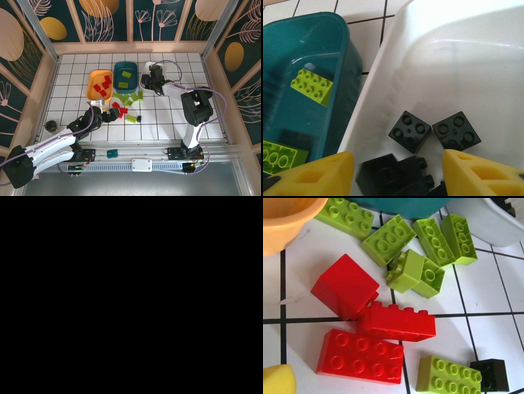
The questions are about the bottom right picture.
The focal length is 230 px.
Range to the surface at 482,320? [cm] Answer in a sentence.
The surface at 482,320 appears at a camera distance of 29.4 centimeters.
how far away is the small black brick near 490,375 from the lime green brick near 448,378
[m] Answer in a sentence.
A string stretched from the lime green brick near 448,378 to the small black brick near 490,375 would measure 0.050 meters.
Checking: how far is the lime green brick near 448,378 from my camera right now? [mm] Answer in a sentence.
The lime green brick near 448,378 is at a depth of 213 millimeters.
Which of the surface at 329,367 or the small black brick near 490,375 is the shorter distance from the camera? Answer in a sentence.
Of the surface at 329,367 and the small black brick near 490,375, the shallower in depth is the surface at 329,367.
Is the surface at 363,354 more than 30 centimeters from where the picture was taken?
No.
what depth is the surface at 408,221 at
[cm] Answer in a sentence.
The depth of the surface at 408,221 is 28.1 centimeters.
